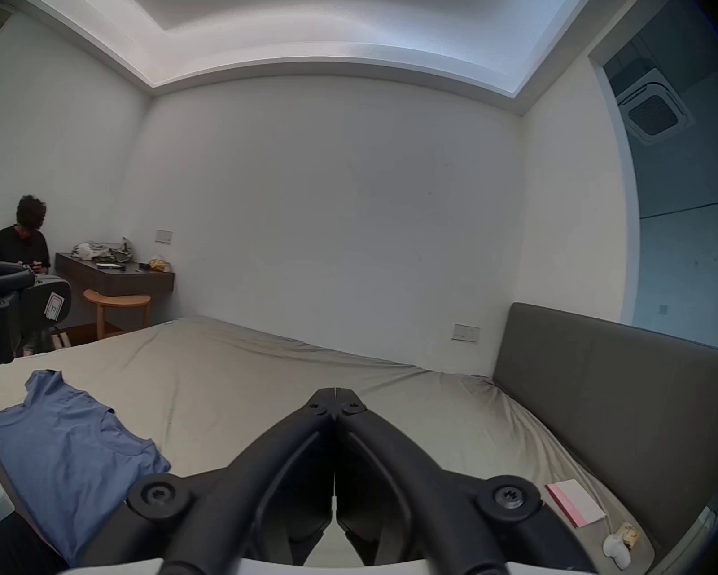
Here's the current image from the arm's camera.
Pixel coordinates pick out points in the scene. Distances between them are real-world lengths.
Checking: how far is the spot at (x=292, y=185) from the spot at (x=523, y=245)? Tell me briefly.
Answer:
roughly 1.52 meters
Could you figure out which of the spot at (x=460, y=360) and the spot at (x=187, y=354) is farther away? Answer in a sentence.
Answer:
My answer is the spot at (x=460, y=360).
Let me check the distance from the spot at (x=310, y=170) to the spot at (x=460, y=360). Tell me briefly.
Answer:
About 1.50 meters, straight-line.
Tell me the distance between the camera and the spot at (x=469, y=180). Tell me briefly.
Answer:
Maybe 1.42 meters.
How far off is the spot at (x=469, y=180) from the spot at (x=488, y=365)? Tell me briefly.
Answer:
Somewhere around 1.17 meters.
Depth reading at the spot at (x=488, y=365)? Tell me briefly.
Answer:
About 1.47 meters from the camera.
